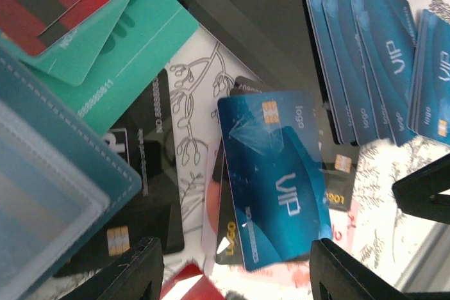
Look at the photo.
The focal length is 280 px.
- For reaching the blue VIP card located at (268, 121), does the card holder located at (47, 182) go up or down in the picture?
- Up.
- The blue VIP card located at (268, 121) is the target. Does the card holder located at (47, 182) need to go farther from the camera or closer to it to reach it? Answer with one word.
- Farther.
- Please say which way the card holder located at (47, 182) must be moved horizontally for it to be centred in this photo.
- Right.
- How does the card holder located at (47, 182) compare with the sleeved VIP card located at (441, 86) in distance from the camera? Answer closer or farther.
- Closer.
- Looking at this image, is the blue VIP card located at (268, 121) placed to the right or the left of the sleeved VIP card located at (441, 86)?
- Left.
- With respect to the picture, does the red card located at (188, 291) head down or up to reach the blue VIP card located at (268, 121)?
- Up.
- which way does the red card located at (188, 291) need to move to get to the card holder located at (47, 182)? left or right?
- Left.
